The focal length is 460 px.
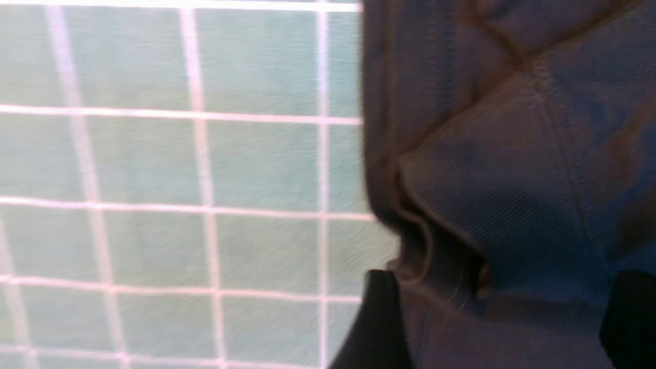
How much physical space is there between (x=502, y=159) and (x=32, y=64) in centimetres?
17.6

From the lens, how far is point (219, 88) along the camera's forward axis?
17.2 centimetres

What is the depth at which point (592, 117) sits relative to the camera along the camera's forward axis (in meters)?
0.161

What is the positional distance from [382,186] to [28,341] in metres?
0.186

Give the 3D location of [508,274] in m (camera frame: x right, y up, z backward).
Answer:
(0.070, -0.033, -0.181)

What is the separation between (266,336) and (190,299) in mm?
38

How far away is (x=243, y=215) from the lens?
0.626 feet

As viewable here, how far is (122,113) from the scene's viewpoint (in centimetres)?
17.8

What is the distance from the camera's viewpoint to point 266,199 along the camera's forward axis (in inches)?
7.38

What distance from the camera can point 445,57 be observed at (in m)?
0.163

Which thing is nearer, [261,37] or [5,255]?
[261,37]

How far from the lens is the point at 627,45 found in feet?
0.505

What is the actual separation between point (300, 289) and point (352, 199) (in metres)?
0.048

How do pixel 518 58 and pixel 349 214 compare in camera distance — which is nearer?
pixel 518 58

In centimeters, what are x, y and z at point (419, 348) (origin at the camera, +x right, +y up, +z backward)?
(3.9, -6.9, -20.2)

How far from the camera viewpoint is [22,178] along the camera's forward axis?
19.1 centimetres

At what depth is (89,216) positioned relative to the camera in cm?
19.5

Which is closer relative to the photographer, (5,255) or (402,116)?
(402,116)

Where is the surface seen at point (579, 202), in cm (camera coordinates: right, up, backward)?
(9.0, -0.4, -16.8)

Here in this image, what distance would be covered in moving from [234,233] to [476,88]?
0.111 m
